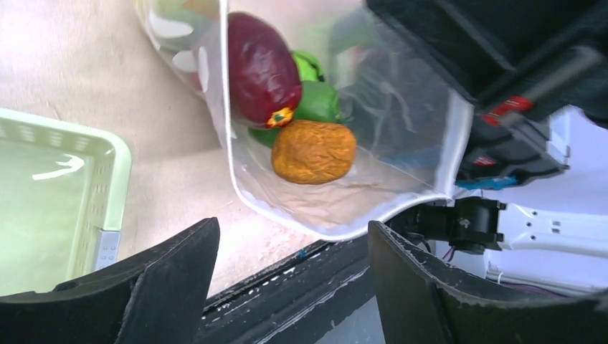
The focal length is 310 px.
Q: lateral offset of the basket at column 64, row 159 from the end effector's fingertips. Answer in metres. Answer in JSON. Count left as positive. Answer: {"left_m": 0.196}
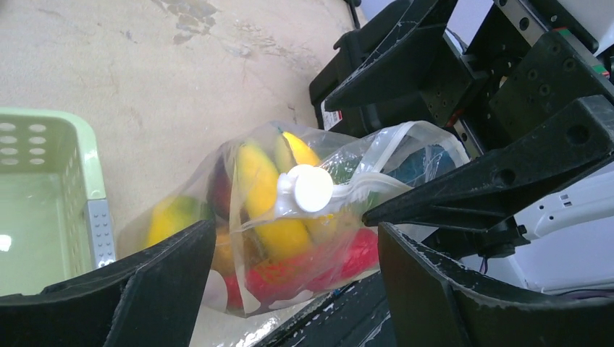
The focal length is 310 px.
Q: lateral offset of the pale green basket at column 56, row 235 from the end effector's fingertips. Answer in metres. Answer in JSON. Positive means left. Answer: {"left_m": 0.194}
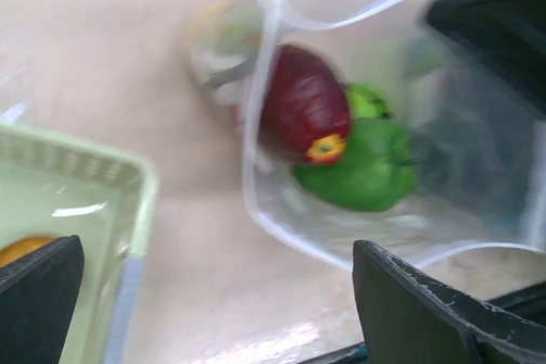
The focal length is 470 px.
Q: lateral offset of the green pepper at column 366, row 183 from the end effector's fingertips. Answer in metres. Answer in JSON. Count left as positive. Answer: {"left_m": -0.097}
